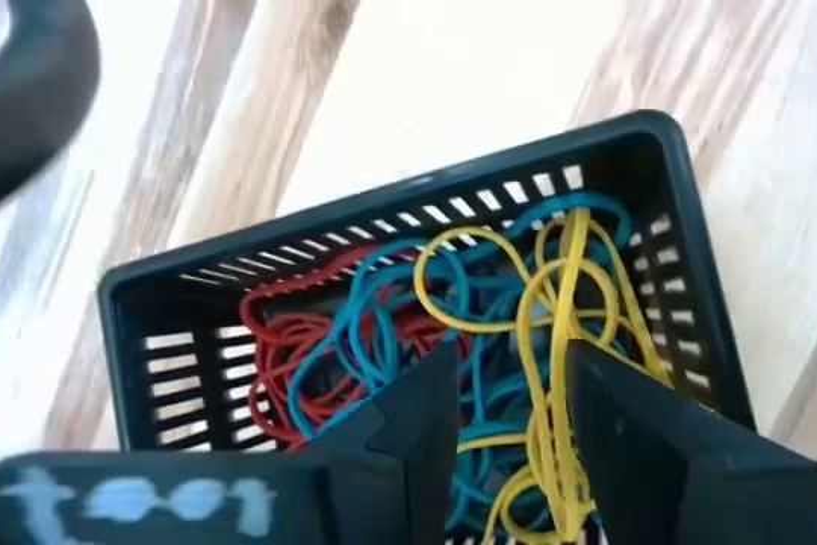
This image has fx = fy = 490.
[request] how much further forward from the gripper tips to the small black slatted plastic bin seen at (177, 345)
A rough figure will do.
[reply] Approximately 35 mm
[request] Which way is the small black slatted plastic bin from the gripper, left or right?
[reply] Left
